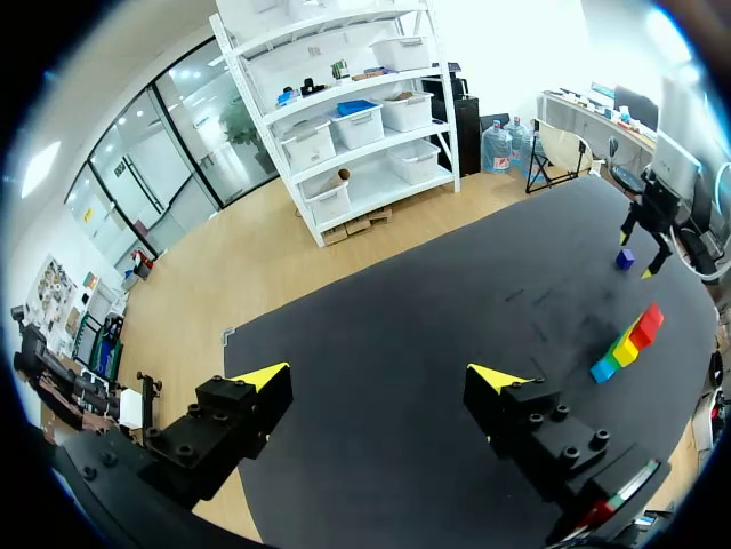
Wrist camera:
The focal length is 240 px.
Q: distance between the surface at [268, 293] and the surface at [571, 219]? ~161.0 centimeters
What is the depth value of the surface at [268, 293]? It's 149.0 centimeters away.
Measure the surface at [517, 305] to the surface at [543, 239], straight line. Approximately 17.9 centimeters.
Identify the one closer to the camera: the surface at [517, 305] or the surface at [543, 239]. The surface at [517, 305] is nearer.
The surface at [406, 132] to the surface at [268, 176], how far? Approximately 208.7 centimeters.
Let me know the depth of the surface at [268, 176]. Estimated at 262.1 centimeters.
What's the camera's distance to the surface at [406, 132]? Close to 126.6 centimeters.
